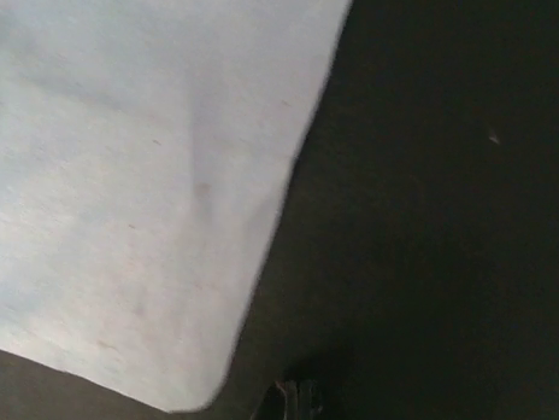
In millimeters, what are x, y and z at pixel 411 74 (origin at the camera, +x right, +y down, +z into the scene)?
(24, -25, 88)

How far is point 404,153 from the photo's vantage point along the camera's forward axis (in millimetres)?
89

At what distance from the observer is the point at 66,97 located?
9.5cm

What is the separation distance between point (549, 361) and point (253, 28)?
85 mm

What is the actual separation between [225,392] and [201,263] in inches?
1.09

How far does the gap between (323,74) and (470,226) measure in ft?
0.131

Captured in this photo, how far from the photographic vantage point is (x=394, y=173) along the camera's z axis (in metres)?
0.090

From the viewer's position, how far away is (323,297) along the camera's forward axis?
0.304ft

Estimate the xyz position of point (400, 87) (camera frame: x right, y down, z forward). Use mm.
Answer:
(22, -23, 89)

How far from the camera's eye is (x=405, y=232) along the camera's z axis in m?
0.090

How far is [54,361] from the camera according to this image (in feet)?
0.327

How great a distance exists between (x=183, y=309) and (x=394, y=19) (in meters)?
0.069

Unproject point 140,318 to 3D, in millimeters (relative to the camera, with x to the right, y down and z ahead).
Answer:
(-29, 22, 97)

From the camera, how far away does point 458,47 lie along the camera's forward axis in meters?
0.087

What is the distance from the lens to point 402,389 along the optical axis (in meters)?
0.092

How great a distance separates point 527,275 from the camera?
0.088 m

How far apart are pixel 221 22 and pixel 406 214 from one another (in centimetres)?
5.0
